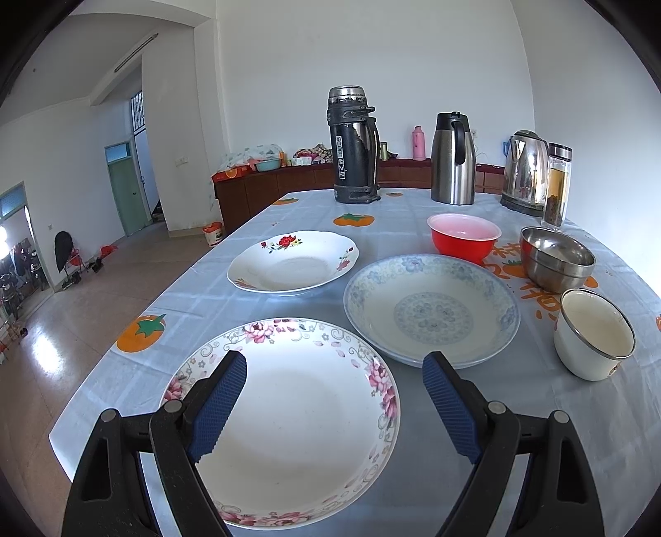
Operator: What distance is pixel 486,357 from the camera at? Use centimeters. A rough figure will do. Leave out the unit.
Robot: 16
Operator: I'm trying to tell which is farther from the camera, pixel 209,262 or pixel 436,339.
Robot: pixel 209,262
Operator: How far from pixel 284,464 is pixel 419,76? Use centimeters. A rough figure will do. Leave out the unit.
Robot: 292
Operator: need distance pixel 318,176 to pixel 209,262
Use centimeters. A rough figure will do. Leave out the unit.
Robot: 209
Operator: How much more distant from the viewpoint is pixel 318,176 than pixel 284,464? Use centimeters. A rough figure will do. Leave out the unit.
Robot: 214
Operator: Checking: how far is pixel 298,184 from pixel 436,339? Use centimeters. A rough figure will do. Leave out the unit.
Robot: 241
